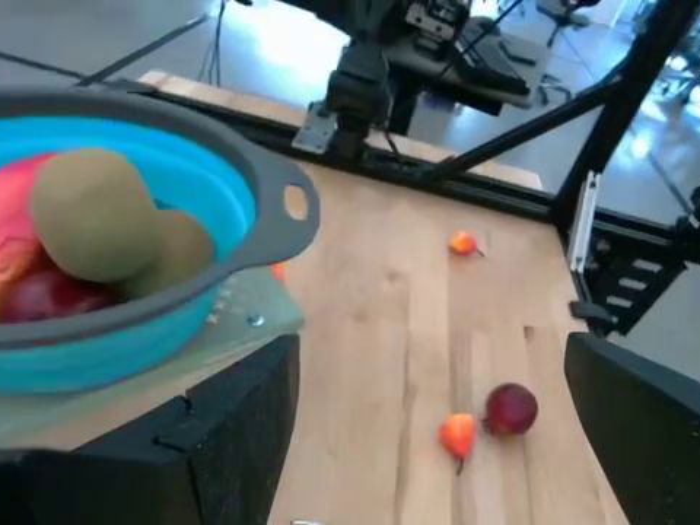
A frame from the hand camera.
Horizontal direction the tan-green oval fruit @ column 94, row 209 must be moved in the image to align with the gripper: right.
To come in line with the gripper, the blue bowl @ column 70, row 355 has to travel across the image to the right.
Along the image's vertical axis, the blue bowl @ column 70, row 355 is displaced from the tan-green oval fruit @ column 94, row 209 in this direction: down.
